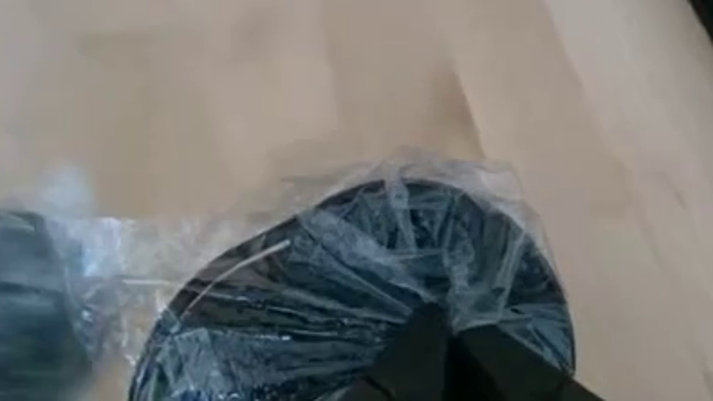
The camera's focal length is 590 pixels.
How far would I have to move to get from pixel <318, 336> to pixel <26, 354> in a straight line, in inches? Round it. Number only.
4

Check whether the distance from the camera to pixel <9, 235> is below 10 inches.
Yep.

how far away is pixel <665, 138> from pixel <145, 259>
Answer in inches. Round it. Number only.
8

